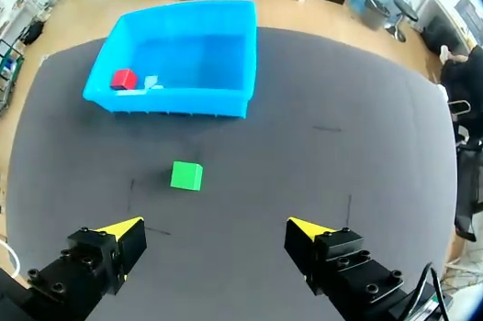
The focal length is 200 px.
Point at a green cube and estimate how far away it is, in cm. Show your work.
Position in the image: (187, 175)
Endpoints: (185, 189), (188, 162)
Span in the image = √((188 − 185)² + (189 − 162)²) = 27 px
True span ≈ 3.0 cm
Distance from the camera = focal length × true span / span in the image = 200 × 3.0 / 27 = 22.2 cm
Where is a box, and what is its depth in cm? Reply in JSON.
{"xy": [173, 105], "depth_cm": 23.1}
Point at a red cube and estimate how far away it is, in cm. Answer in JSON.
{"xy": [123, 78], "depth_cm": 25.2}
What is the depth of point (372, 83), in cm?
24.3
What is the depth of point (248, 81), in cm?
18.9
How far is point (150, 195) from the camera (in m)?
0.246
